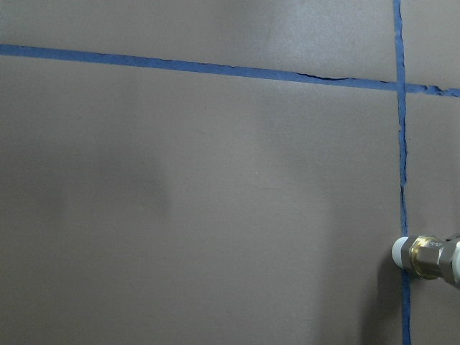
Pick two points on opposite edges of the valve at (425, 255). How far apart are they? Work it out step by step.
Actual size: about 3.8 cm
Edge pixels: (425, 236), (425, 279)
Size in pixels = 279 - 236 = 43 px
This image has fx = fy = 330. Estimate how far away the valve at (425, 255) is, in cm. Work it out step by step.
Depth = focal length * actual size / size in pixels = 330 * 3.8 / 43 = 29.2 cm
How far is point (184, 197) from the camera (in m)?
0.308
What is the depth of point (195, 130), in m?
0.317
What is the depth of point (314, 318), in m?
0.314
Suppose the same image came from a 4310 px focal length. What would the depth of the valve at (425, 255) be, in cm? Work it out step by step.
Depth = focal length * actual size / size in pixels = 4310 * 3.8 / 43 = 380.9 cm
